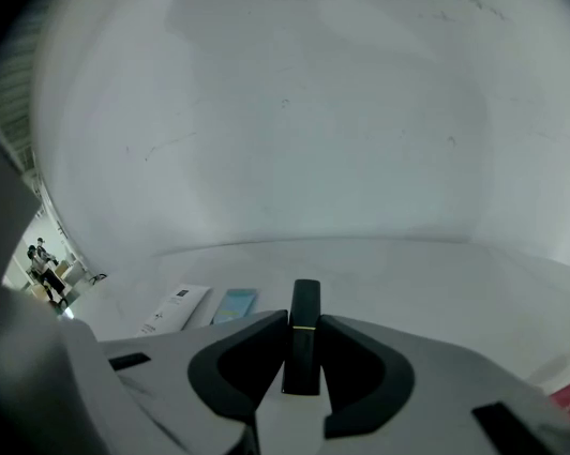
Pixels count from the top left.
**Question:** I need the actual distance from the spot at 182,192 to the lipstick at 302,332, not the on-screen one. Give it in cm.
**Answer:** 26.4 cm

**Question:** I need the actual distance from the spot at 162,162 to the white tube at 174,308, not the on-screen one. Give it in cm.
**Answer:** 22.1 cm

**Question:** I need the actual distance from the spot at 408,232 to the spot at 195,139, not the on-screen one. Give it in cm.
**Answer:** 30.8 cm

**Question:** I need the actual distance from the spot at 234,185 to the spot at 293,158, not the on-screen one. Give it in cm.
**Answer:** 8.8 cm

